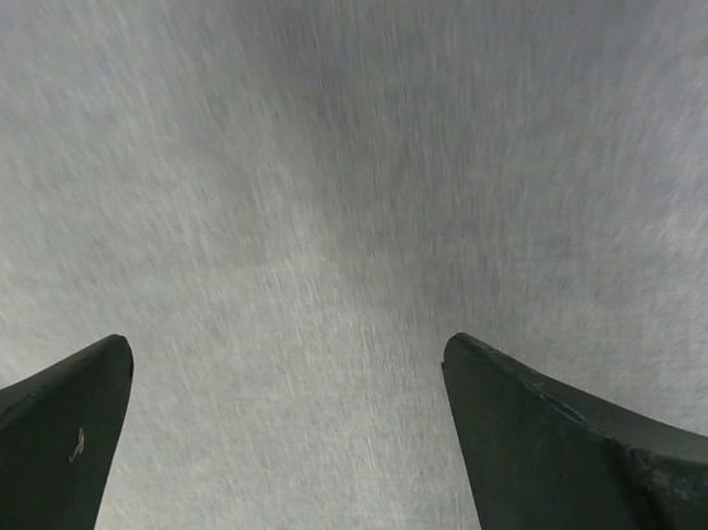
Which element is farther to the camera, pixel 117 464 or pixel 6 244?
pixel 117 464

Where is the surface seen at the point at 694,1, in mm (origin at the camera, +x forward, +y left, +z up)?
(157, -89, 70)

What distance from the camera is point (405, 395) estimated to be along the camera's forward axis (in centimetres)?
23.0

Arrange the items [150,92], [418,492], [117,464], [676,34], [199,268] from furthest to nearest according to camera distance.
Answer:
1. [117,464]
2. [418,492]
3. [199,268]
4. [150,92]
5. [676,34]

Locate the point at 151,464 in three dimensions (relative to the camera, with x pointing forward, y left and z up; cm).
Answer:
(28.7, 11.1, -11.0)

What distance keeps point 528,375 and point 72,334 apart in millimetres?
230

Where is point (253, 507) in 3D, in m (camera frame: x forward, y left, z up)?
(0.282, 0.053, -0.129)

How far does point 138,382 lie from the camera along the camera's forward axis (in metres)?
0.263

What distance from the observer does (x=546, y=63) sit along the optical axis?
0.169 metres

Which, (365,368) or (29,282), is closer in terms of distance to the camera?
(365,368)

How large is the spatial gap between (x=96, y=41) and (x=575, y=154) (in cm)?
17.2

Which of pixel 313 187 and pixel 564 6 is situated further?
pixel 313 187

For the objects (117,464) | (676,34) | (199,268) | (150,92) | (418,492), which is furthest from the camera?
(117,464)

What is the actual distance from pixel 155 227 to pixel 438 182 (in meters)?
0.117

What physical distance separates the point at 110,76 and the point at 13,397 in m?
0.149

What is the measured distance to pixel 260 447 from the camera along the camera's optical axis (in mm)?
262

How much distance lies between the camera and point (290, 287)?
0.724ft

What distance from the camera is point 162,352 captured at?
0.251 m

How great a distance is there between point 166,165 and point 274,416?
124 millimetres

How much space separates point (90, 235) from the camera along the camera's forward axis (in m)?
0.232

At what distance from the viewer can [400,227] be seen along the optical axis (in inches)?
7.88

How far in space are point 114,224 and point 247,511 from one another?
0.167 metres

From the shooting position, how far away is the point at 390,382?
0.752ft
